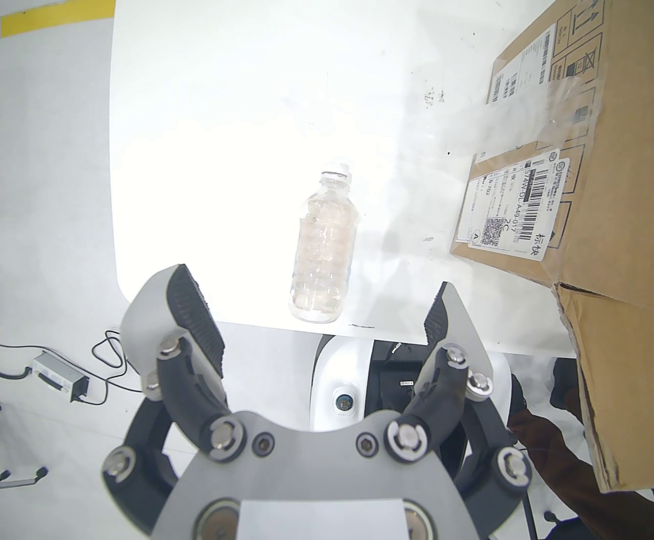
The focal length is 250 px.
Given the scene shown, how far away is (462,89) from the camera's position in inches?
10.76

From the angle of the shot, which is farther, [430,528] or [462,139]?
[462,139]

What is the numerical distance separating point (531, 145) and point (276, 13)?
12.24 inches

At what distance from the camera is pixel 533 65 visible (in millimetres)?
193

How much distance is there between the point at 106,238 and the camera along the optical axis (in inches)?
38.47

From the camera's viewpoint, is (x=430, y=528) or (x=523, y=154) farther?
(x=523, y=154)

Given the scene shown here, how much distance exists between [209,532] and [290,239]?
29.2cm

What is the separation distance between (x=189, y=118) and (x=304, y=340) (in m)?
0.886

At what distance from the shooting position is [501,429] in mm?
72

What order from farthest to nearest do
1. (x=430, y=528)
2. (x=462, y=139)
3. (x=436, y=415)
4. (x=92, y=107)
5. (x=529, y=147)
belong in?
(x=92, y=107) > (x=462, y=139) > (x=529, y=147) > (x=436, y=415) > (x=430, y=528)

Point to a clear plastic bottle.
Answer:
(325, 249)

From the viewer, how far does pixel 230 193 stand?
0.314m

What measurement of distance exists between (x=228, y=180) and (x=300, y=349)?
85.8cm

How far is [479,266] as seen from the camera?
1.040 feet

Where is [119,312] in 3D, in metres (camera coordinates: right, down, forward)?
(-0.880, 0.179, 1.041)

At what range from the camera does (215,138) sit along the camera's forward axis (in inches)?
11.82

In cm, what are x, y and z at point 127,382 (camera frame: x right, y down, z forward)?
(-90.8, 52.3, 111.0)

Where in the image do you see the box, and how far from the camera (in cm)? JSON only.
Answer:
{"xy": [577, 179], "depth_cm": 14.5}

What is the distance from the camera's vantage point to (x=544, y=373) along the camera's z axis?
103.8 cm
